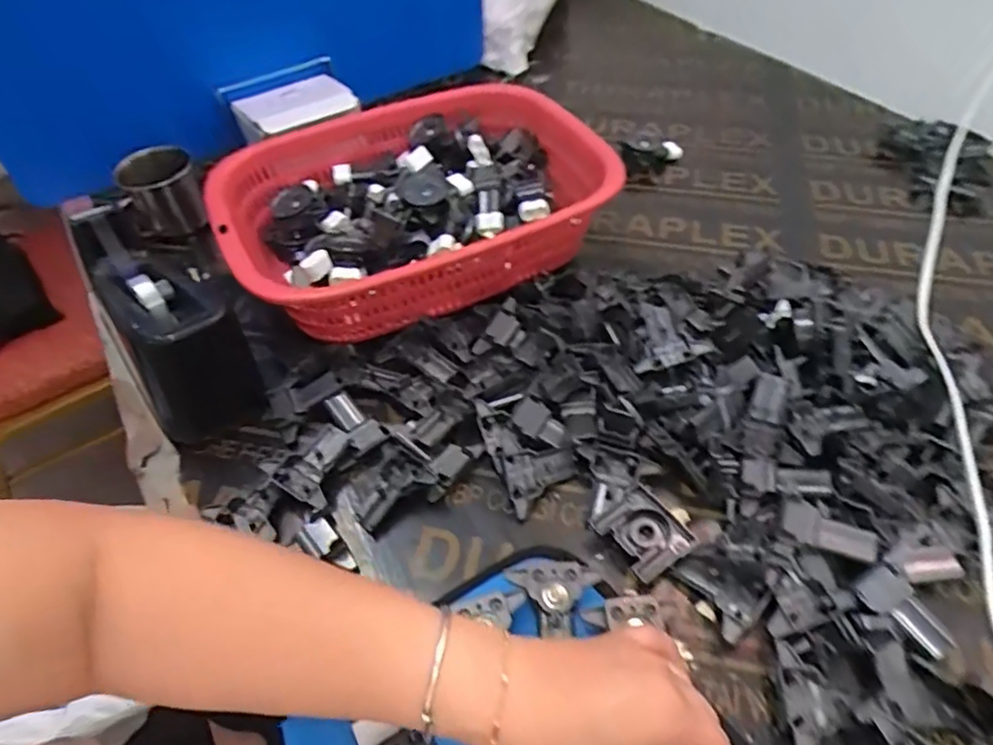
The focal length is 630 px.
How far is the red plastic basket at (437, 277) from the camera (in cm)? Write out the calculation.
Opposite edges: (231, 270), (609, 145)
Actual size ≈ 38.3 cm
Size in pixels = √((609 - 231)² + (270 - 145)²) = 398 px
Depth = focal length × actual size / size in pixels = 630 × 38.3 / 398 = 60.6 cm
